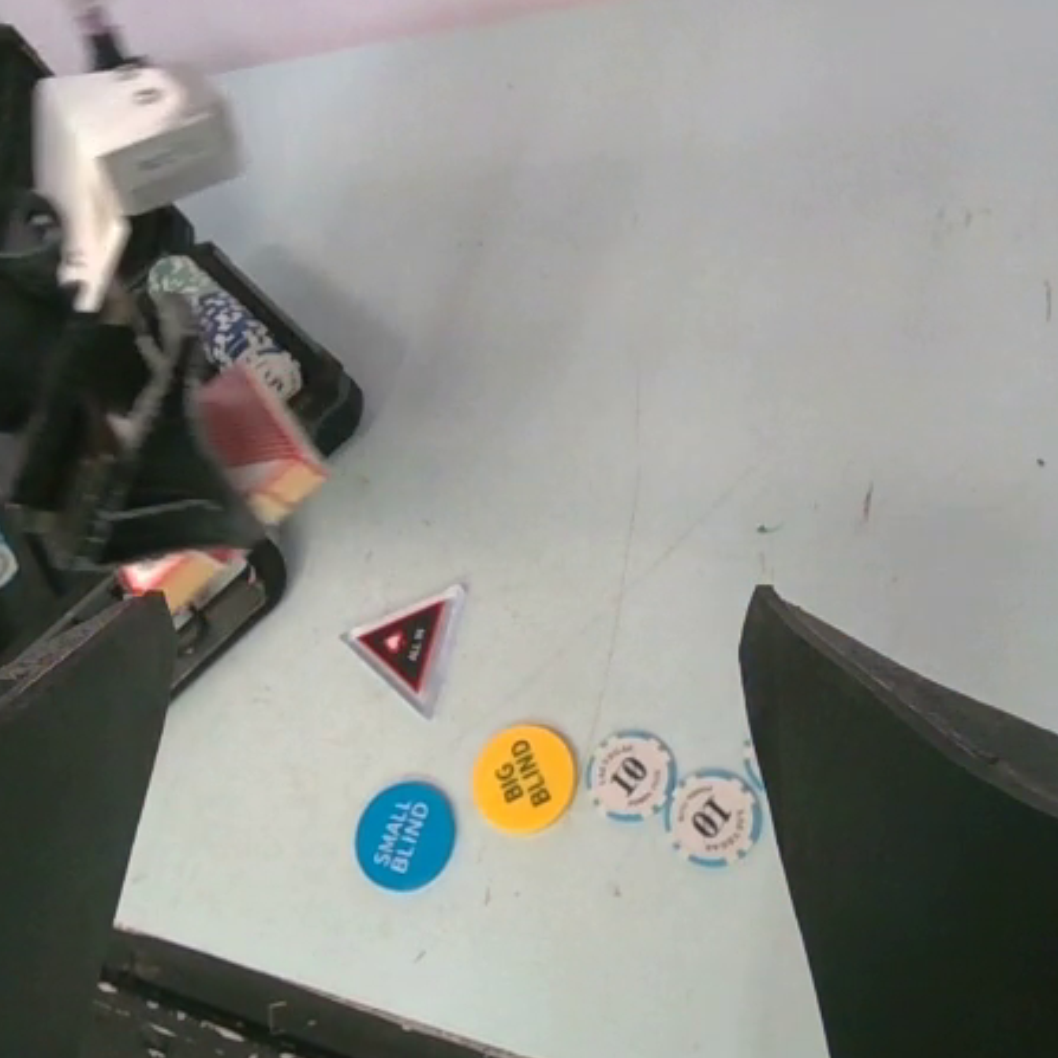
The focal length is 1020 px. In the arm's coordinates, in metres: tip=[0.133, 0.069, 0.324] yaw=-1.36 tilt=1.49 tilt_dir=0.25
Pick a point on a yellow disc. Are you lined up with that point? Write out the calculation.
Yellow disc: at (526, 768)
Going straight down, the gripper lands at: (777, 964)
Error right in the image ≈ -0.098 m
Error up in the image ≈ 0.091 m
Image right, in the arm's axes = (cos(yaw), sin(yaw)) = (cos(-1.36), sin(-1.36)) = (0.209, -0.978)
Image up, in the arm's axes = (-sin(yaw), cos(yaw)) = (0.978, 0.209)
Move = error right * image right + error up * image up = -0.098 * (0.209, -0.978) + 0.091 * (0.978, 0.209) = (0.069, 0.115) m
Target = tip + move = (0.133, 0.069) + (0.069, 0.115) = (0.202, 0.184) m
Length of the move = sqrt(0.069^2 + 0.115^2) = 0.134 m
Lined up (within 0.02 m)? 0.134 >= 0.02, so no
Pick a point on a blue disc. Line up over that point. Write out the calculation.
Blue disc: at (408, 815)
Going straight down, the gripper lands at: (777, 964)
Error right in the image ≈ -0.159 m
Error up in the image ≈ 0.076 m
Image right, in the arm's axes = (cos(yaw), sin(yaw)) = (cos(-1.36), sin(-1.36)) = (0.209, -0.978)
Image up, in the arm's axes = (-sin(yaw), cos(yaw)) = (0.978, 0.209)
Move = error right * image right + error up * image up = -0.159 * (0.209, -0.978) + 0.076 * (0.978, 0.209) = (0.041, 0.171) m
Target = tip + move = (0.133, 0.069) + (0.041, 0.171) = (0.174, 0.240) m
Length of the move = sqrt(0.041^2 + 0.171^2) = 0.176 m
Already lined up (within 0.02 m)? 0.176 >= 0.02, so no
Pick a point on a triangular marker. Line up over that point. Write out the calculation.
Triangular marker: at (401, 642)
Going straight down, the gripper lands at: (777, 964)
Error right in the image ≈ -0.165 m
Error up in the image ≈ 0.168 m
Image right, in the arm's axes = (cos(yaw), sin(yaw)) = (cos(-1.36), sin(-1.36)) = (0.209, -0.978)
Image up, in the arm's axes = (-sin(yaw), cos(yaw)) = (0.978, 0.209)
Move = error right * image right + error up * image up = -0.165 * (0.209, -0.978) + 0.168 * (0.978, 0.209) = (0.130, 0.196) m
Target = tip + move = (0.133, 0.069) + (0.130, 0.196) = (0.263, 0.265) m
Length of the move = sqrt(0.130^2 + 0.196^2) = 0.235 m
Already lined up (within 0.02 m)? 0.235 >= 0.02, so no
